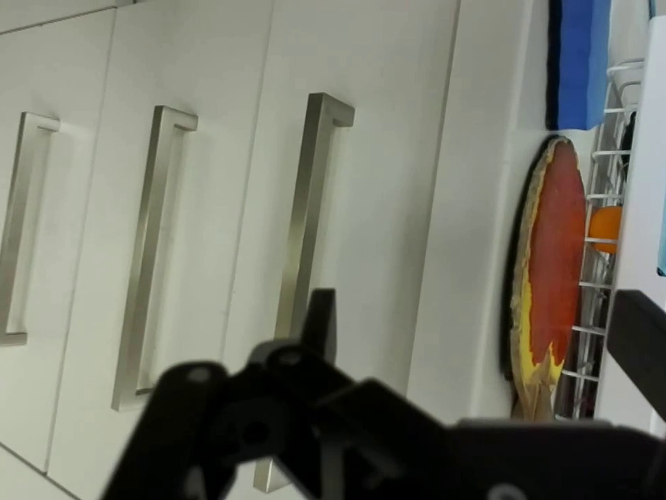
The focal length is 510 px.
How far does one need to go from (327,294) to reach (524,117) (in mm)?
167

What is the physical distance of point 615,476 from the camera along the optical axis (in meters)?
0.080

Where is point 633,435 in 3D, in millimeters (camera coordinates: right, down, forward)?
(55, 34, 89)

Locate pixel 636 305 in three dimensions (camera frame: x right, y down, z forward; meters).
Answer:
(0.085, 0.016, 0.137)

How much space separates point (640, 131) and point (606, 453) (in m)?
0.358

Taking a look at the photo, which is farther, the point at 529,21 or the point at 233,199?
the point at 233,199

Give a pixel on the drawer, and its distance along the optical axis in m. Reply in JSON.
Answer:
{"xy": [376, 222], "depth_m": 0.310}

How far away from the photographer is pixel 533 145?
0.898ft

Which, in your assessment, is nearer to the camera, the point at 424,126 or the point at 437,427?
the point at 437,427

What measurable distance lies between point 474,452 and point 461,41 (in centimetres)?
24.0

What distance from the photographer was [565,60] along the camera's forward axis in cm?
27.0

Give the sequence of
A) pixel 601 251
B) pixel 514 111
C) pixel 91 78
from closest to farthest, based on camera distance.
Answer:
1. pixel 514 111
2. pixel 601 251
3. pixel 91 78

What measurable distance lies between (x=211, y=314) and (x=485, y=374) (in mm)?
228

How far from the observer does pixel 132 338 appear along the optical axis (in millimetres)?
409

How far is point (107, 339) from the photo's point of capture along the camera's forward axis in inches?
18.91

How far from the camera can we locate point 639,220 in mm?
355

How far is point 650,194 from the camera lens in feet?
1.161

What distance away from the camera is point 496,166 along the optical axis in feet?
0.807
